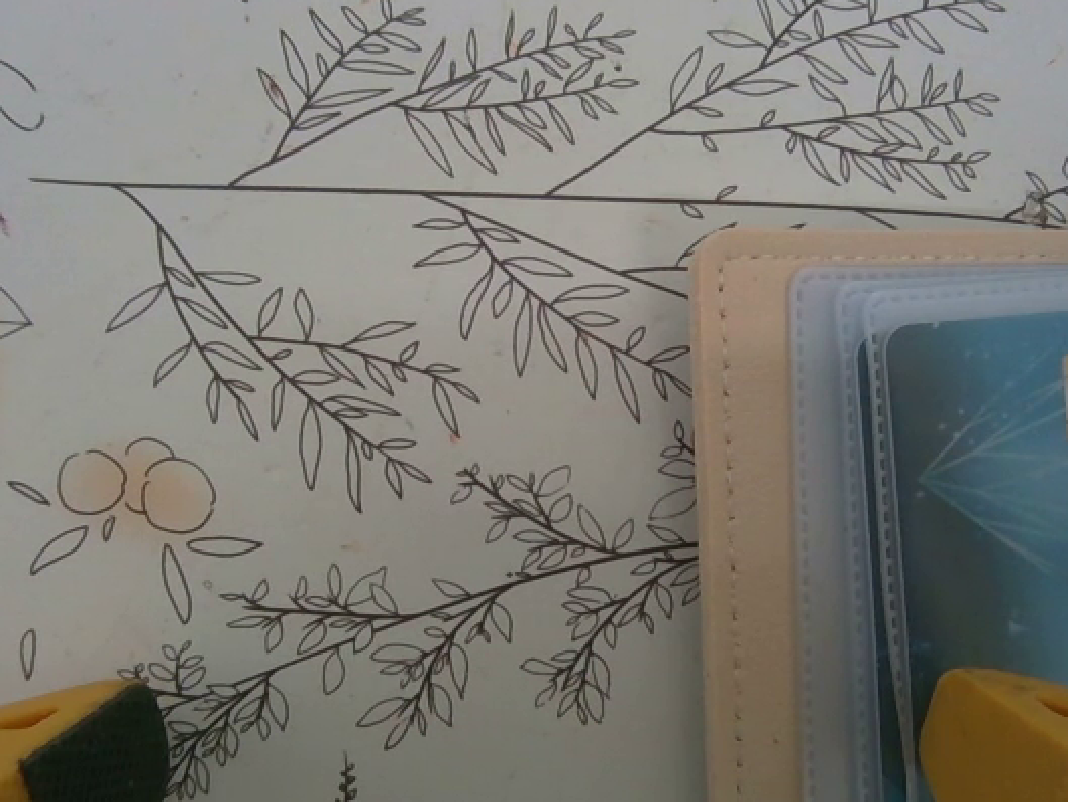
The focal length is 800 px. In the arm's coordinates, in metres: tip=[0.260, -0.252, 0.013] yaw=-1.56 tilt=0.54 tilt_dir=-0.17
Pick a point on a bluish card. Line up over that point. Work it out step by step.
Bluish card: pixel (1032, 423)
Spot straight below the gripper: (535, 699)
Gap right in the image ≈ 0.057 m
Gap up in the image ≈ 0.033 m
Image right, in the arm's axes = (cos(yaw), sin(yaw)) = (cos(-1.56), sin(-1.56)) = (0.011, -1.000)
Image up, in the arm's axes = (-sin(yaw), cos(yaw)) = (1.000, 0.011)
Move = gap right × image right + gap up × image up = 0.057 × (0.011, -1.000) + 0.033 × (1.000, 0.011) = (0.034, -0.057) m
Goal = tip + move = (0.260, -0.252) + (0.034, -0.057) = (0.294, -0.309) m
Distance to move = √(0.034² + (-0.057)²) = 0.066 m
Lined up before the move (within 0.02 m)? 0.066 ≥ 0.02, so no
